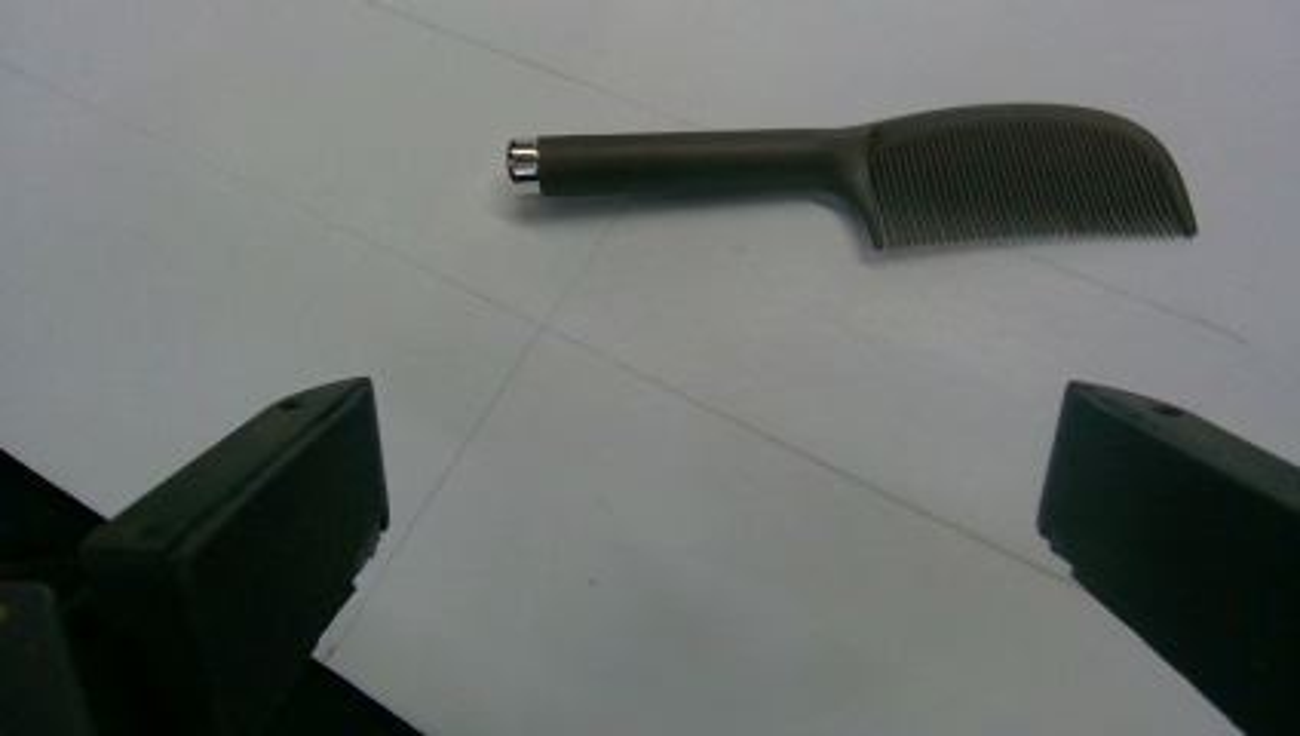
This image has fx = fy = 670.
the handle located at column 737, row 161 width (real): 1.8 cm
